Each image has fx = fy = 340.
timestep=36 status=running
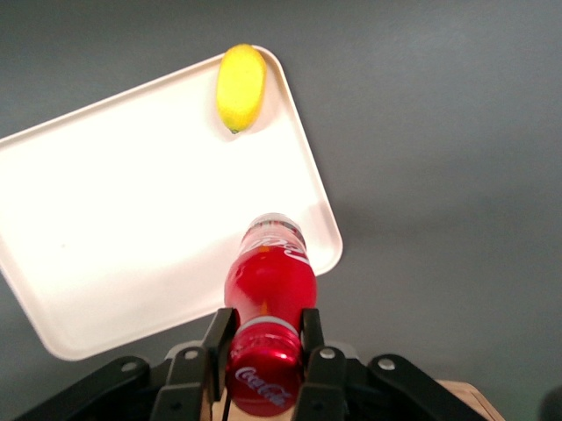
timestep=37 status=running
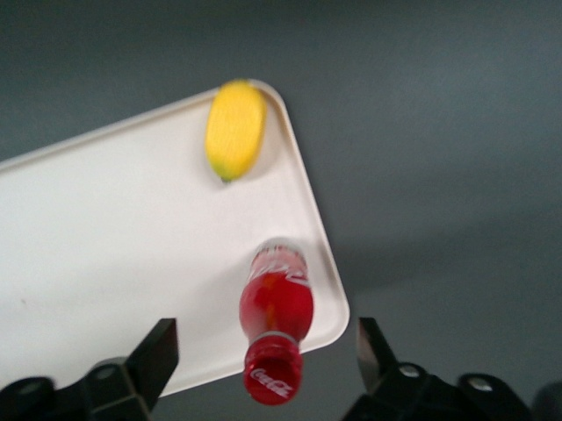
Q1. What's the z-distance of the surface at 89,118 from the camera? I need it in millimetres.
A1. 311 millimeters

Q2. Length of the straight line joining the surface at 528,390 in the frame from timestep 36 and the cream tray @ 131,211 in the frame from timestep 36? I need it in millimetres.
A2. 553 millimeters

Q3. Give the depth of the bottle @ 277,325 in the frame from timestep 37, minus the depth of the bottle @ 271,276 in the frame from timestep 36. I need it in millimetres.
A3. 43 millimeters

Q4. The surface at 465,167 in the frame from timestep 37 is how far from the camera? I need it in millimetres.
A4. 326 millimeters

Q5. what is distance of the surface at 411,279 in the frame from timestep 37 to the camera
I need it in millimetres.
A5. 338 millimeters

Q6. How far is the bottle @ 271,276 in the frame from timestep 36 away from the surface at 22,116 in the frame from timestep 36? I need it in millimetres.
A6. 357 millimeters

